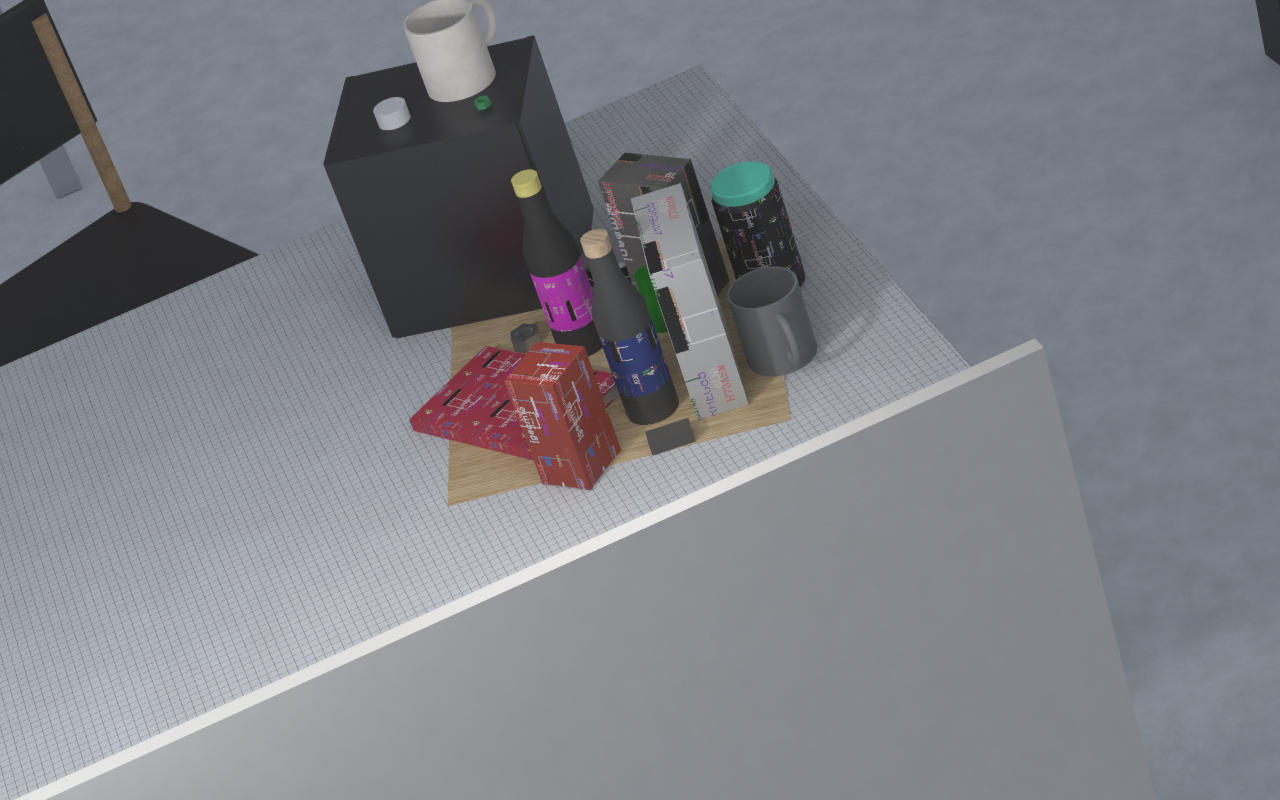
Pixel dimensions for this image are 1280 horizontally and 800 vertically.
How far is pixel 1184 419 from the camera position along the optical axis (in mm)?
4444

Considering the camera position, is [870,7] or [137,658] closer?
[137,658]

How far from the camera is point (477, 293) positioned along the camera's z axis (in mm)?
3545

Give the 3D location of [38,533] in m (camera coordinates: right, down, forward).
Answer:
(-0.691, 0.153, 3.470)

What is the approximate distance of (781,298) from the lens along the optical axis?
3.338 metres

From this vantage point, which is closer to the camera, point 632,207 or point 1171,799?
point 632,207

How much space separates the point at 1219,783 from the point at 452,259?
1.196 m

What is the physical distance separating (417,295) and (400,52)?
2620 mm

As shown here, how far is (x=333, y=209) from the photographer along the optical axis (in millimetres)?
5657

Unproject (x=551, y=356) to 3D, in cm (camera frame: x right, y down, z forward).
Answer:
(-9.4, -4.6, 320.1)

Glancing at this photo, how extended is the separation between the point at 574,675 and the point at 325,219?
278.5cm

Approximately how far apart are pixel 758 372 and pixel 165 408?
757mm

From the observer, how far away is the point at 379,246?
3513mm

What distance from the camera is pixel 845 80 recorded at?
18.083ft

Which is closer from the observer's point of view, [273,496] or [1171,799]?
[273,496]

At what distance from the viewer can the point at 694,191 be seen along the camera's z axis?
11.175 ft

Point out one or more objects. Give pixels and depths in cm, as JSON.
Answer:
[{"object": "mug", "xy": [452, 47], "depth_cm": 345.0}, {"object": "cap", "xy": [391, 113], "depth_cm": 346.4}]

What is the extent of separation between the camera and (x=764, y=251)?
3379mm
